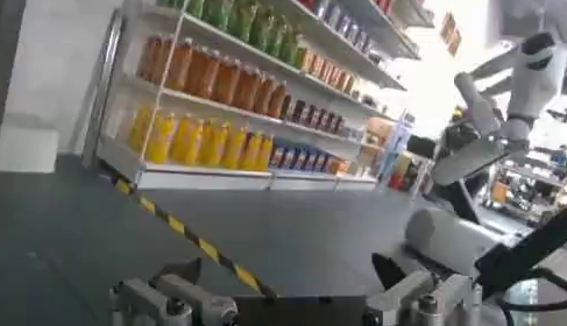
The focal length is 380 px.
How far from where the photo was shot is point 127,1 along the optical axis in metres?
1.75

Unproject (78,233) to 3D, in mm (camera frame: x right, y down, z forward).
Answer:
(-583, 200, 1049)

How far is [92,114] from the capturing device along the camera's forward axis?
1.76 m

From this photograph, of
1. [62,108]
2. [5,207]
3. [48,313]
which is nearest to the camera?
[48,313]

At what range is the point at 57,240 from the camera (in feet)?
3.18

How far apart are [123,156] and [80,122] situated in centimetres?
27.2

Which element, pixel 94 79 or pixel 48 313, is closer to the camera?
pixel 48 313

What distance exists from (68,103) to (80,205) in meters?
0.65

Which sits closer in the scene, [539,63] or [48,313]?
[48,313]

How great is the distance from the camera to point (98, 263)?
93.3 centimetres

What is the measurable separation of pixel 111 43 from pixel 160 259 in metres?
1.15

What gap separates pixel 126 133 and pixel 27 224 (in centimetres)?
90.5

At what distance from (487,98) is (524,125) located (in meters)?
0.24

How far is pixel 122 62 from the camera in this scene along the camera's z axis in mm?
1773

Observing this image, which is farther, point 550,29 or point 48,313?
point 550,29

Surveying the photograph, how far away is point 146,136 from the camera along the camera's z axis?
5.712 ft

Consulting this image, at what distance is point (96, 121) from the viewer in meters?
1.77

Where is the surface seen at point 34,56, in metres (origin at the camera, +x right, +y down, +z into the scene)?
(-1.012, -0.431, 1.497)

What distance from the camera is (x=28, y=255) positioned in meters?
0.85

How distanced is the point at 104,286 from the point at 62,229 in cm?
30.9

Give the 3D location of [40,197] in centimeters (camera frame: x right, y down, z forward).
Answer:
(-79.3, 11.2, 119.6)

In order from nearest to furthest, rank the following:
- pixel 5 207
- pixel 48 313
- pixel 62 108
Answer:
pixel 48 313 < pixel 5 207 < pixel 62 108

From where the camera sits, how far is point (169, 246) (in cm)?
118.1
